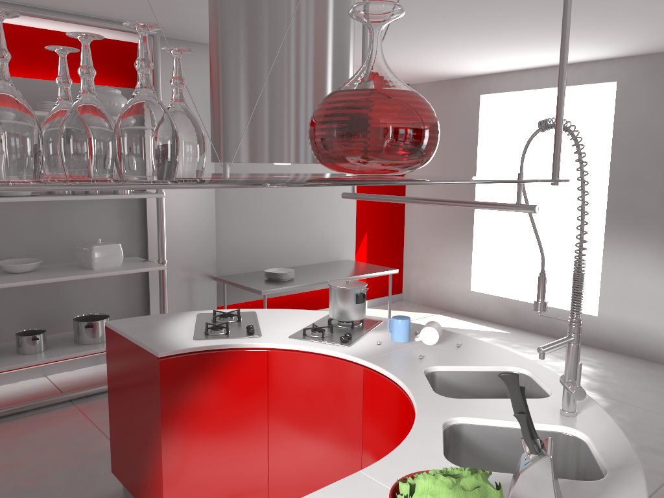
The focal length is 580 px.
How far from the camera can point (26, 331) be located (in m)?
3.84

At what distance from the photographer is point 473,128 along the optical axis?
20.2 ft

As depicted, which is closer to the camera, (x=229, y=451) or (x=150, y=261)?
(x=229, y=451)

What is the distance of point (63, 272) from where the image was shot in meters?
3.78

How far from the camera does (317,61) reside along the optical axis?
7.62 feet

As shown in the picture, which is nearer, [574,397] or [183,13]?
[574,397]

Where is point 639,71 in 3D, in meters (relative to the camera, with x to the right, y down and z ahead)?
(2.60, -1.50, 4.85)

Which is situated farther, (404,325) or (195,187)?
(404,325)

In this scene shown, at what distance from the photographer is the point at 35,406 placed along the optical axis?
3837 millimetres

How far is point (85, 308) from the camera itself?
4315 millimetres

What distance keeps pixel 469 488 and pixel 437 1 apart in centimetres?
299

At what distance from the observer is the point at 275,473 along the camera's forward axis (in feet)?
8.42

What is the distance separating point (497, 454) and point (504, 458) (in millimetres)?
26

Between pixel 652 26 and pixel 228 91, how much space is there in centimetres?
312

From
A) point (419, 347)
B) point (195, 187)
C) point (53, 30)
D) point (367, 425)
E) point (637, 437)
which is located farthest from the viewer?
point (53, 30)

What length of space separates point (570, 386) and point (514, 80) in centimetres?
463

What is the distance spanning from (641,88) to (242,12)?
3951 mm

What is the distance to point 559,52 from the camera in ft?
15.7

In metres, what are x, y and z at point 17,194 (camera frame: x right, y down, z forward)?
(-1.89, -0.33, 3.45)

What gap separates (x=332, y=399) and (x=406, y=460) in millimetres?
928

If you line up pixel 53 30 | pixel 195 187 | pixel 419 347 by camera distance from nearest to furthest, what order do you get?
1. pixel 195 187
2. pixel 419 347
3. pixel 53 30

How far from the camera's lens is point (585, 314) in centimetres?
539

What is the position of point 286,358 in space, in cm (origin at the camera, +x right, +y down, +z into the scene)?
(-19, 47, 248)
